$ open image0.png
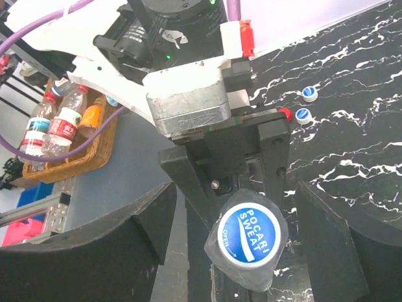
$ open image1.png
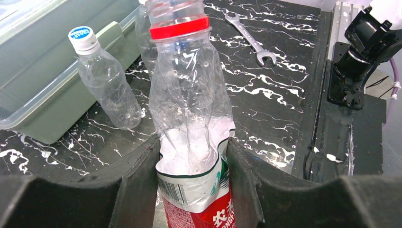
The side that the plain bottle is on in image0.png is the left.
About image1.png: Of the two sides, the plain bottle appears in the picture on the left.
